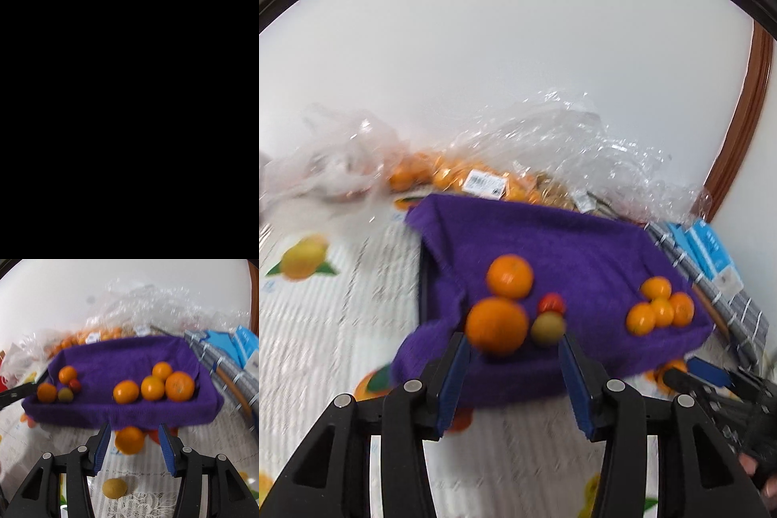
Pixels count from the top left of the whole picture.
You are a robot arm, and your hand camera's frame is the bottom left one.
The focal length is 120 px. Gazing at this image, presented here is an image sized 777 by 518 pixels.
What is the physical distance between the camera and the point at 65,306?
0.369 m

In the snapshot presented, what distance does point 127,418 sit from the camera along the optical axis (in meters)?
0.137

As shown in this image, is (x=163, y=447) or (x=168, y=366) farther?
(x=168, y=366)

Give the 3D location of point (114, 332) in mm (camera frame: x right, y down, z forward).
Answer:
(-48, -171, 342)

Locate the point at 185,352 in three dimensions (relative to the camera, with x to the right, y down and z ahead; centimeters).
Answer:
(10.8, -7.2, 21.5)

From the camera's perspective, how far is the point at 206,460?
6.0 centimetres

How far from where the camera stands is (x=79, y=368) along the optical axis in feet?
0.892

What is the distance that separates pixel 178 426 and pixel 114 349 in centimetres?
23.3

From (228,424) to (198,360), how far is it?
113 millimetres

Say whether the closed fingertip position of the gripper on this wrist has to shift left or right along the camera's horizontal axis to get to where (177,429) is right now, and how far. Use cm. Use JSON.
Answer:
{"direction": "right", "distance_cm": 5.5}

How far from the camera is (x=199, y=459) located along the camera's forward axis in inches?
2.31

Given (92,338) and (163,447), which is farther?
(92,338)

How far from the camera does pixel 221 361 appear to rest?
0.156m

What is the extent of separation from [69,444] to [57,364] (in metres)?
0.215

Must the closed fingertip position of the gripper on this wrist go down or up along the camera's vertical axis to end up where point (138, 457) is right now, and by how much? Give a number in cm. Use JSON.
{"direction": "down", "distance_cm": 3.7}

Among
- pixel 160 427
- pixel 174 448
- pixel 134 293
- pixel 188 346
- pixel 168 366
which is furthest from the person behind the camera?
pixel 134 293

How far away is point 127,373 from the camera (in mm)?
229

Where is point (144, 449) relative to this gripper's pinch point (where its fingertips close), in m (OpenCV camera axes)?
(0.012, 0.029, 0.005)

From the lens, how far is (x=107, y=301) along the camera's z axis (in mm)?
350

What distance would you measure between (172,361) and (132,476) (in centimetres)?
21.2

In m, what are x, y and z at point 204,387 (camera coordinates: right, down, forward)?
(0.103, -0.003, 0.147)

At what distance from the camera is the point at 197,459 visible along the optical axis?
0.060 metres

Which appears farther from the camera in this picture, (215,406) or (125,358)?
(125,358)

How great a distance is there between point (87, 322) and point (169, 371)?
383 millimetres

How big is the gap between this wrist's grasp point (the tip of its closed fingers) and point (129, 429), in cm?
0.7

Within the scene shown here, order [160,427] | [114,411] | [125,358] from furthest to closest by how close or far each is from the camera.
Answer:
1. [125,358]
2. [114,411]
3. [160,427]

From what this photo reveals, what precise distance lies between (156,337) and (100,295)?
11.25 inches
